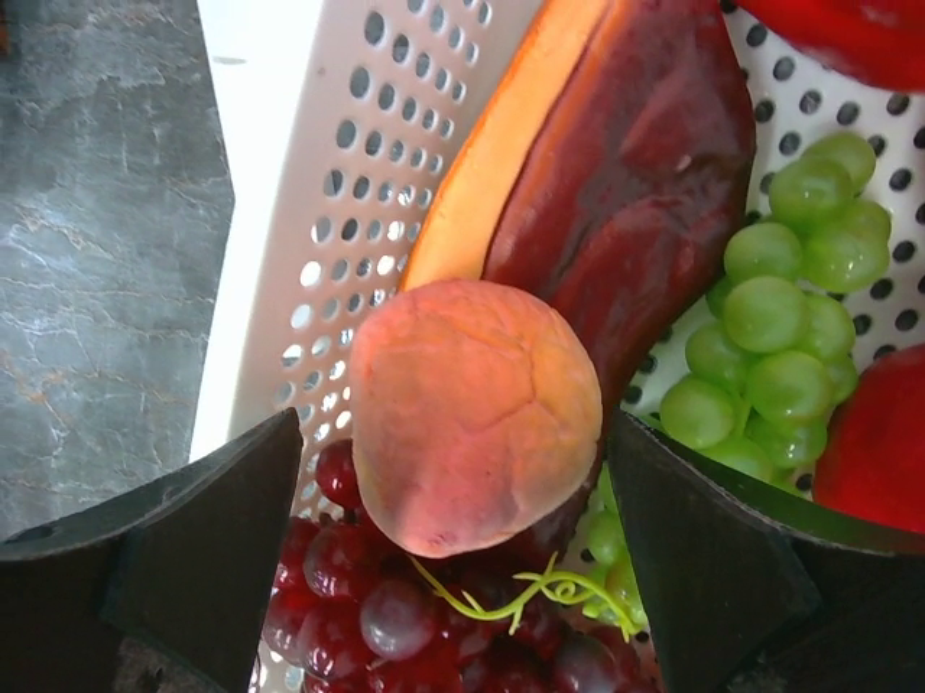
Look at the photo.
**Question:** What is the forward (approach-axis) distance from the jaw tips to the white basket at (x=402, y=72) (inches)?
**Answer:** 2.3 in.

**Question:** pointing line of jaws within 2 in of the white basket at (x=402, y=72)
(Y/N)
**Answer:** N.

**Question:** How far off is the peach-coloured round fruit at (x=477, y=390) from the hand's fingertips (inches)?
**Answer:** 1.5 in.

